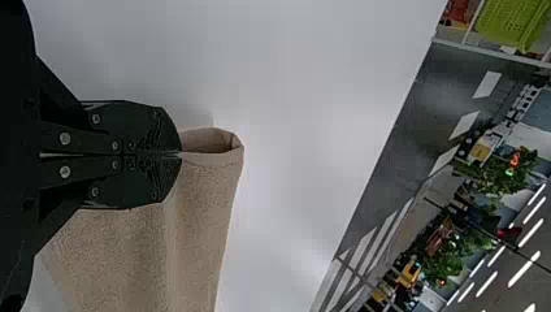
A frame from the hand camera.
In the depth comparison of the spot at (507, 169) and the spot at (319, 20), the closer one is the spot at (319, 20).
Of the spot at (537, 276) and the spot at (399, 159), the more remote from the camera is the spot at (537, 276).
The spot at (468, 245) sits 10.09 m from the camera.
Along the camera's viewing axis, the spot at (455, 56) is 3.50 m out.
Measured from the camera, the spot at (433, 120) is 4.26 m away.
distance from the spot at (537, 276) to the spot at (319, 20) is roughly 8.42 m
